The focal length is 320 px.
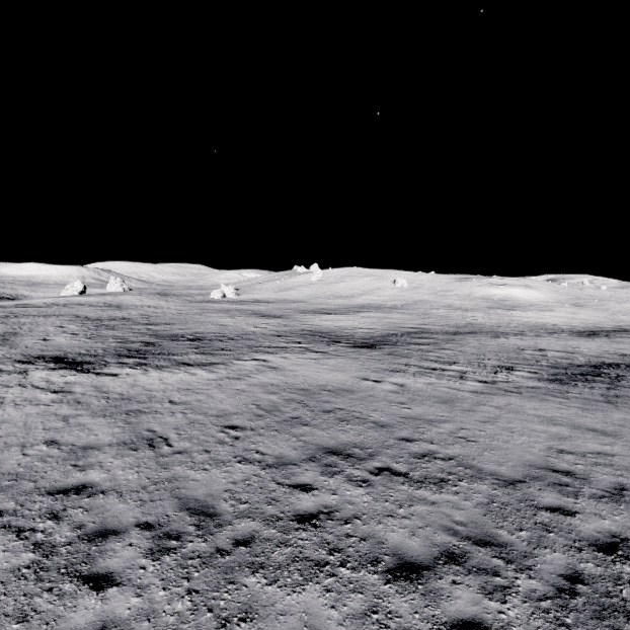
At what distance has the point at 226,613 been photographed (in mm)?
4814

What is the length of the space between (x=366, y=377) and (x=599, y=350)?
22503mm

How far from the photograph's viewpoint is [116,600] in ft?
16.3

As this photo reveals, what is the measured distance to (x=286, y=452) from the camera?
9.48 meters

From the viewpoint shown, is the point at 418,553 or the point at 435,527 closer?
the point at 418,553

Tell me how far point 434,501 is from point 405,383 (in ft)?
30.4

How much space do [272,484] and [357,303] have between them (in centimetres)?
5755

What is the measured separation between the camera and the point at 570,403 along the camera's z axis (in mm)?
14052

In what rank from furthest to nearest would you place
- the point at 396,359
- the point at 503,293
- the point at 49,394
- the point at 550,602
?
the point at 503,293
the point at 396,359
the point at 49,394
the point at 550,602

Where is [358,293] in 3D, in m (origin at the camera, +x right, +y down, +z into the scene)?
(10.08, -4.88, 75.87)

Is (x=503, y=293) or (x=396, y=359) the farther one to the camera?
(x=503, y=293)

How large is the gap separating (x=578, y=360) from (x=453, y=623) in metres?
24.7

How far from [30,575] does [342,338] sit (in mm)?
25480

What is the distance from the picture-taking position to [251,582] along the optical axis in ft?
17.4

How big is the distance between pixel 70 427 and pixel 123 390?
381cm

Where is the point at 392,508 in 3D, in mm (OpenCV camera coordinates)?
(1717, 4319, 7153)

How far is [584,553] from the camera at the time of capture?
6.04m

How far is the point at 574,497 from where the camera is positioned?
767 centimetres

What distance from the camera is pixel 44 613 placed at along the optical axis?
15.6 feet

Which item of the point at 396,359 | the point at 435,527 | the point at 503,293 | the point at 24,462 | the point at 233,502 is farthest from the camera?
the point at 503,293

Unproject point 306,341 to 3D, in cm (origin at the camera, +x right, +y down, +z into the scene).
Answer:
(-74, 238, 2772)

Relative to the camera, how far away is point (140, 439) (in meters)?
10.1

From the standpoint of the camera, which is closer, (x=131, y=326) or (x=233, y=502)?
(x=233, y=502)
